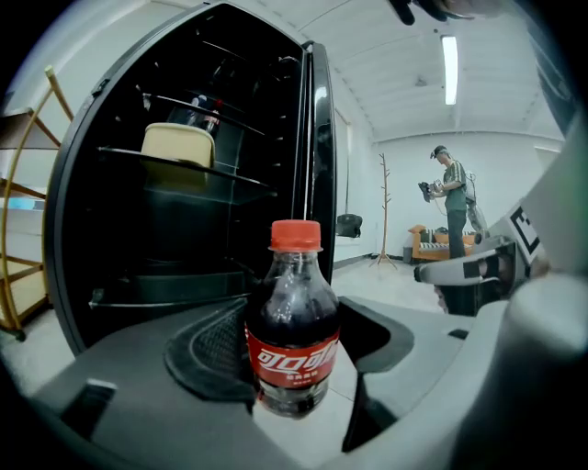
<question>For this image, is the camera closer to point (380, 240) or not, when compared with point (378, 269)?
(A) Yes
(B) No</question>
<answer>(B) No</answer>
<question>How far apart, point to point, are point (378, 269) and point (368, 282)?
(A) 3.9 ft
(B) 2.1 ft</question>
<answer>(B) 2.1 ft</answer>
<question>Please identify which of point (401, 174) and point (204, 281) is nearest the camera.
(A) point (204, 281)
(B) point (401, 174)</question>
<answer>(A) point (204, 281)</answer>
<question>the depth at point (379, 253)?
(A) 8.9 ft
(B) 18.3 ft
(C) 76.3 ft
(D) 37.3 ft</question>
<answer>(A) 8.9 ft</answer>
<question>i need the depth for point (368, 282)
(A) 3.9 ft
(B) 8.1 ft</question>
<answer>(A) 3.9 ft</answer>
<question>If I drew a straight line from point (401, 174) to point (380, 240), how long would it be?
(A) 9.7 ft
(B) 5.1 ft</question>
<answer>(B) 5.1 ft</answer>
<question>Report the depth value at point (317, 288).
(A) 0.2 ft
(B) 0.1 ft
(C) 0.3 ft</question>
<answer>(C) 0.3 ft</answer>
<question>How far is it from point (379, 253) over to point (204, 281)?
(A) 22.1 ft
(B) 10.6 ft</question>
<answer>(B) 10.6 ft</answer>
